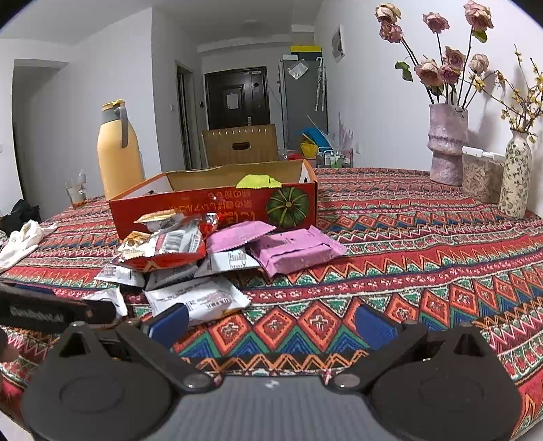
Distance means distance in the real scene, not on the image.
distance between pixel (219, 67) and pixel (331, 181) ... 4.7 metres
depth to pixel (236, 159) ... 1.3 metres
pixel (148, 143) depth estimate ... 2.6 metres
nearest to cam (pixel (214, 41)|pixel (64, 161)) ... Pixel (64, 161)
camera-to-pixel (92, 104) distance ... 2.4 metres
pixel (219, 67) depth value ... 4.2 metres
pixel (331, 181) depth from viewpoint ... 0.6 metres
